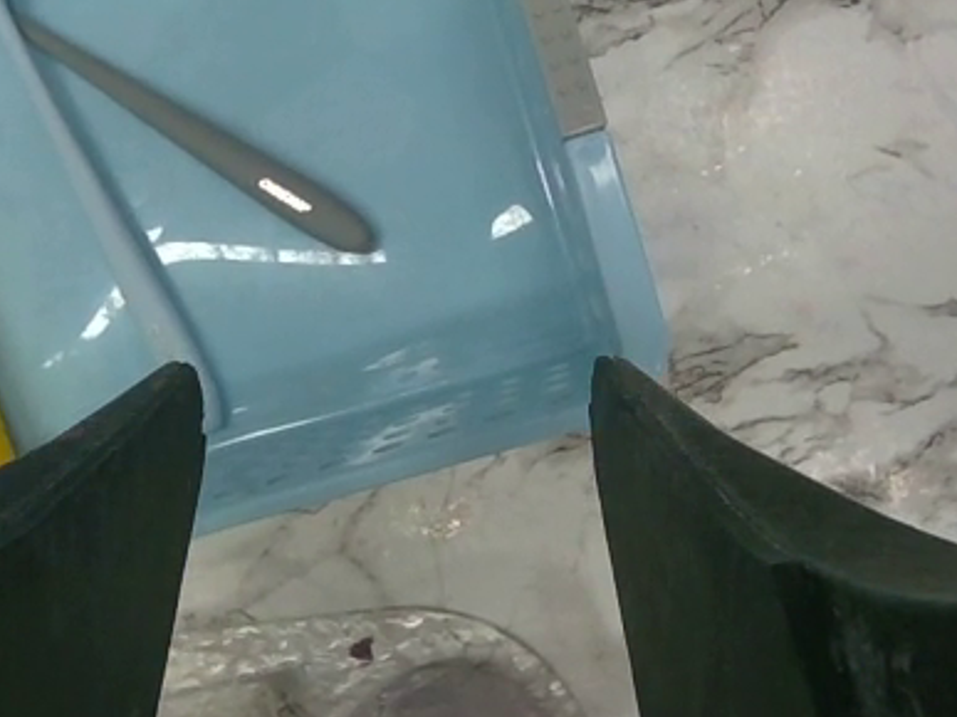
(1) Relative to the gripper, is the thin grey brush at pixel <166, 122> on the left side?
(A) No
(B) Yes
Solution: B
(2) Holding the camera still, in which sideways direction must the pale blue brush at pixel <82, 189> be moved to be centred in the image?
(A) left
(B) right
Solution: B
(3) Moving 0.1 metres along the pointing direction, do the gripper's fingertips undershoot the thin grey brush at pixel <166, 122>?
(A) Yes
(B) No
Solution: A
